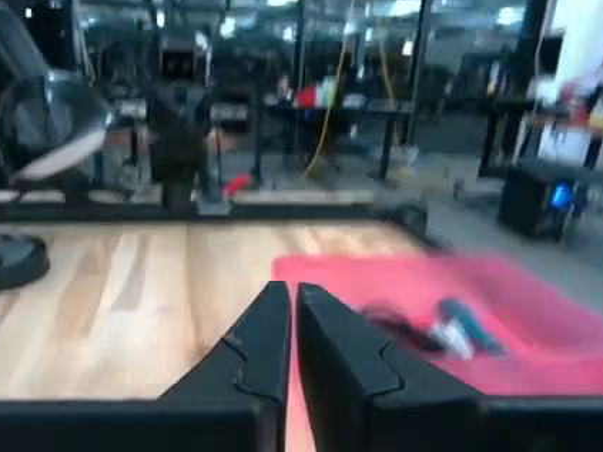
pixel (578, 116) camera range = 353.4cm
measured depth of pixel (91, 263) = 56.7cm
Distance (pixel (52, 392), pixel (578, 116)) = 397.6cm
measured depth of pixel (52, 392) = 34.1cm
Euclidean pixel (545, 153)–pixel (91, 263) = 388.8cm
pixel (538, 348) depth (from camera) = 46.5cm
pixel (545, 153) camera distance = 375.7cm
